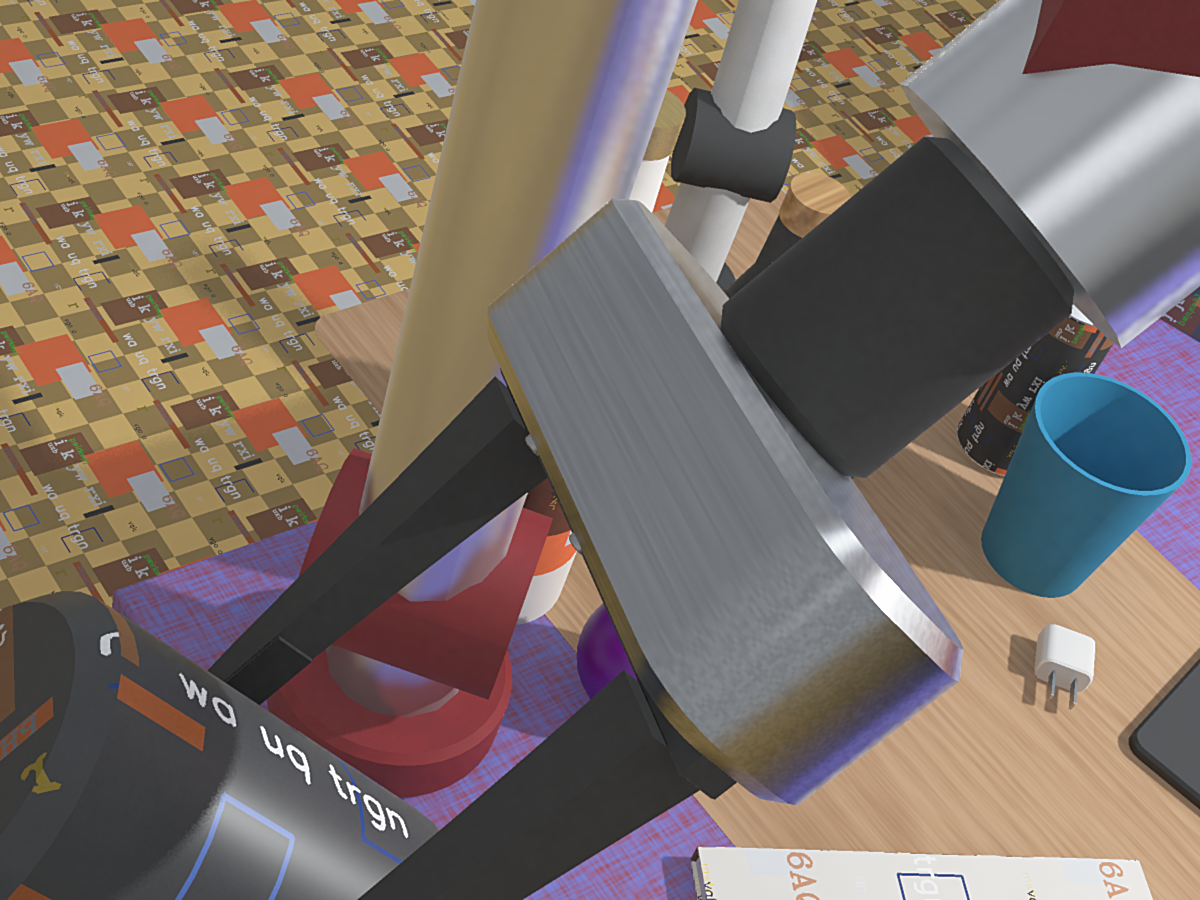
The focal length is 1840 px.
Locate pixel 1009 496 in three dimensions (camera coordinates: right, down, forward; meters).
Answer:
(0.228, 0.026, 1.027)

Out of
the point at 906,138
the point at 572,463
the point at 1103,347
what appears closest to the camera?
the point at 572,463

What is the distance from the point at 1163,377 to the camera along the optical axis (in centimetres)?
122.4

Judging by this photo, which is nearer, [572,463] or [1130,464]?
[572,463]

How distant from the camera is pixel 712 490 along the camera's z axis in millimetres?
326

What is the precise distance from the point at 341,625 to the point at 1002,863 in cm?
56.5

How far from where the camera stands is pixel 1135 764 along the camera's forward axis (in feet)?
3.23

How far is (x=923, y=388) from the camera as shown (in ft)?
1.13

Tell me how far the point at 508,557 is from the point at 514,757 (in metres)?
0.14

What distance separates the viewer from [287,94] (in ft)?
7.22

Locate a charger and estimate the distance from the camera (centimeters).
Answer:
(1064, 660), 99.5 centimeters

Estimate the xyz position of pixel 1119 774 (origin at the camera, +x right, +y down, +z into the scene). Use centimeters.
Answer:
(27.5, 17.2, 97.5)

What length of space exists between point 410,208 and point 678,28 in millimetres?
1585

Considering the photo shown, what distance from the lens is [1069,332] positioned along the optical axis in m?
1.03

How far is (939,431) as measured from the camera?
1.13m

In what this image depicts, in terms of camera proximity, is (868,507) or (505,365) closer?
(868,507)

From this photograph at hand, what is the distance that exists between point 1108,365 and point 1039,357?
0.629 ft

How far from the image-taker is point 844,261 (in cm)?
34.4
